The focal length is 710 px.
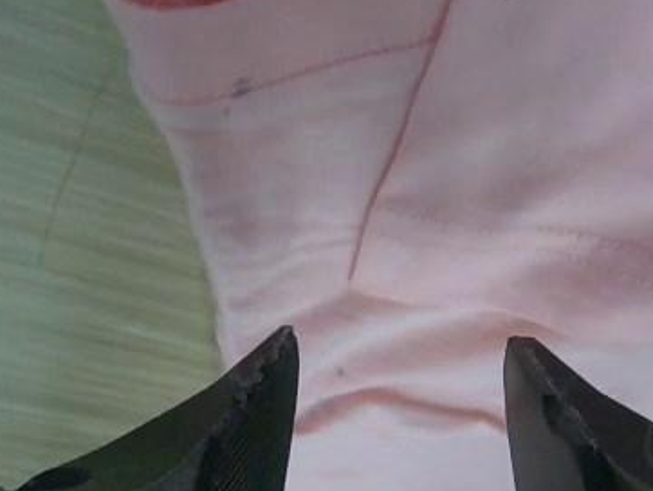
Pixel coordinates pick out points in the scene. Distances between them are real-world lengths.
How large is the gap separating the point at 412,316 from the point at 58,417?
4.61 inches

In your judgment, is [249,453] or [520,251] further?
[520,251]

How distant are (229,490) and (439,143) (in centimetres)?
9.5

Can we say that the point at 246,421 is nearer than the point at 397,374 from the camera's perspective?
Yes

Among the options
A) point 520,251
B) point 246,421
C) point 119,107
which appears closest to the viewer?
point 246,421

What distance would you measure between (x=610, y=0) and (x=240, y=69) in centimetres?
7.4

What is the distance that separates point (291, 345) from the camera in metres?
0.14

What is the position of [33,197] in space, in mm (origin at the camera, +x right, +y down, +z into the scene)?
(-67, -11, 175)

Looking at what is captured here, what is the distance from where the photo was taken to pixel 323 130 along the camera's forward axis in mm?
157

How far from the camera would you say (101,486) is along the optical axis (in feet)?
0.24

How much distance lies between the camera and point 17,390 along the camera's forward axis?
0.732ft

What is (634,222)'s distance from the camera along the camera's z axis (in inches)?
6.81

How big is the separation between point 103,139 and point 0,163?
25mm

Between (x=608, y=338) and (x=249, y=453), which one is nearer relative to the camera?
(x=249, y=453)

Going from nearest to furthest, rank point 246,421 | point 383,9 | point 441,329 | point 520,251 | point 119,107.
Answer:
point 246,421
point 383,9
point 119,107
point 520,251
point 441,329

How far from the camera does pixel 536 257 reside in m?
0.18

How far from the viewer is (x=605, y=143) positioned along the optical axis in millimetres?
157

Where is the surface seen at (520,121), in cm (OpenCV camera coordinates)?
(4.3, -2.8, 15.4)

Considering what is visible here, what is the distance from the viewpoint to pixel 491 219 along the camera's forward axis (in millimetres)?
174

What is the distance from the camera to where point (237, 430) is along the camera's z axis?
9.6 cm

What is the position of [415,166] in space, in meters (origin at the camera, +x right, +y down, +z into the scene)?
(0.021, -0.018, 0.164)

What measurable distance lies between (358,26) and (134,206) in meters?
0.07
